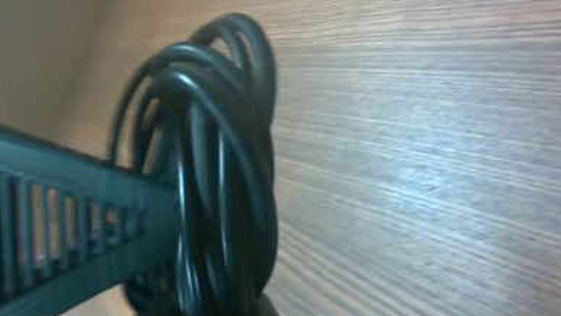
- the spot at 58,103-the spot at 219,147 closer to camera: the spot at 219,147
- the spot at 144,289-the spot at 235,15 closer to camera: the spot at 144,289
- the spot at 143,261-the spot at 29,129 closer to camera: the spot at 143,261
